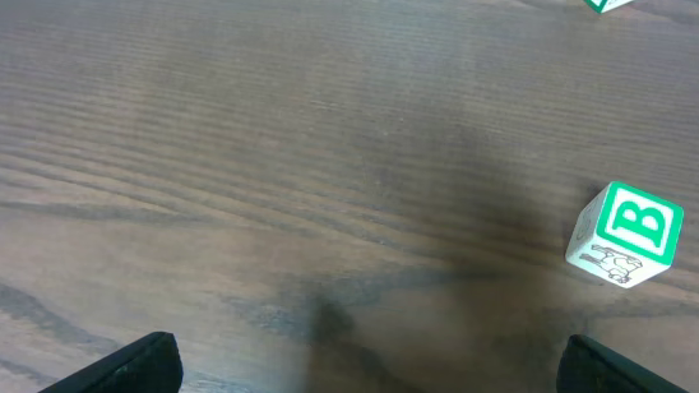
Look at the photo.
Question: How far forward is the cube at 621,248, measured from the fingertips along where the gripper points?
(1) 68 mm
(2) 22 mm
(3) 38 mm
Answer: 1

Question: Tell me which way, left or right, the TCP should go for the cube at 621,248.
(1) right
(2) left
Answer: 1

